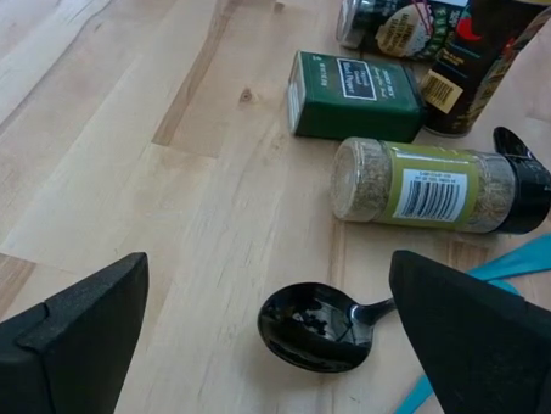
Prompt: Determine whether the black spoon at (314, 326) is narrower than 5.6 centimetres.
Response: yes

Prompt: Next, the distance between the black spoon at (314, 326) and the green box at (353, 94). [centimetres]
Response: Around 15.3 centimetres, point to point.

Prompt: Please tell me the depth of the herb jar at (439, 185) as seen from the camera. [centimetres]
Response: 19.5 centimetres from the camera.

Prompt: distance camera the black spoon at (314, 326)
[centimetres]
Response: 15.8 centimetres.

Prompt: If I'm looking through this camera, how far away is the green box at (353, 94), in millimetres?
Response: Maybe 247 millimetres.

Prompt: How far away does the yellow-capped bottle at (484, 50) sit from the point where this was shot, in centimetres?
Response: Depth: 23.3 centimetres.

